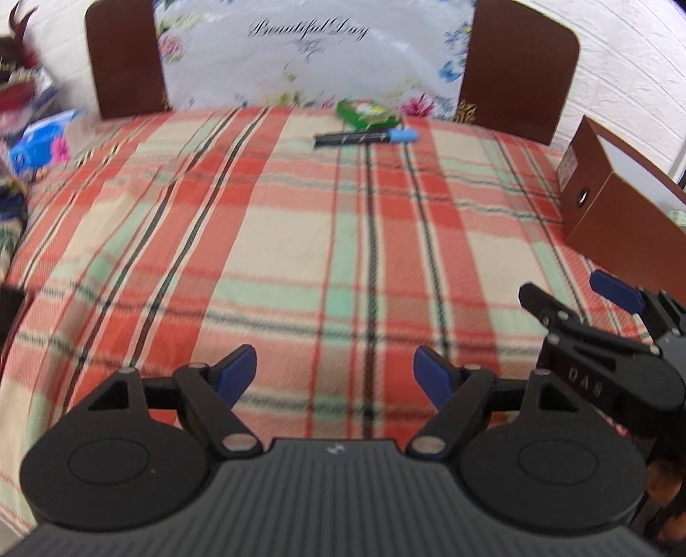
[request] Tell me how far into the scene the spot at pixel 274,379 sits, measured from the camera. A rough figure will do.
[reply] 7 inches.
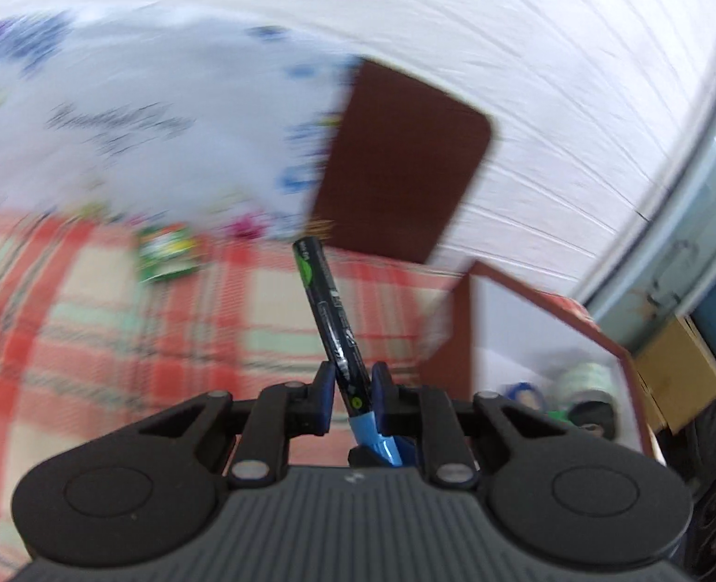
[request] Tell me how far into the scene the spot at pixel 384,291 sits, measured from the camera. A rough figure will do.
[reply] 16 inches.
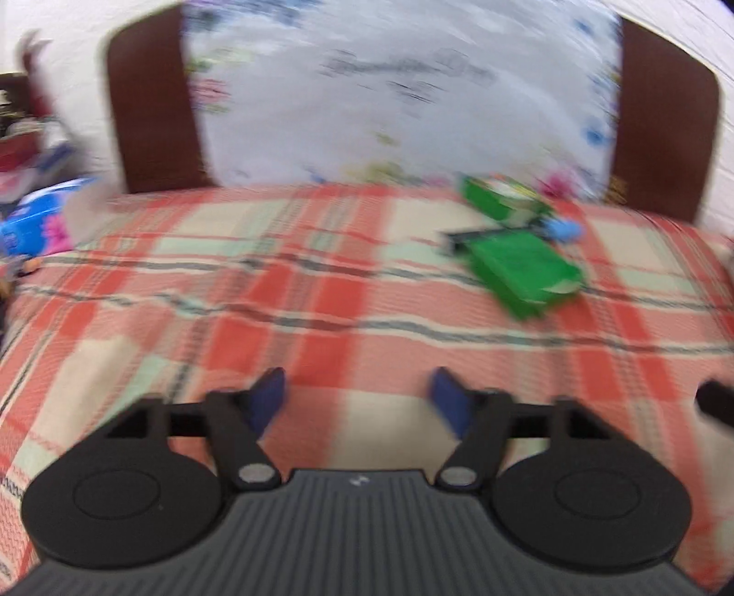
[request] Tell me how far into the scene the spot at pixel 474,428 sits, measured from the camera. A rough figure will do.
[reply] 3 inches.
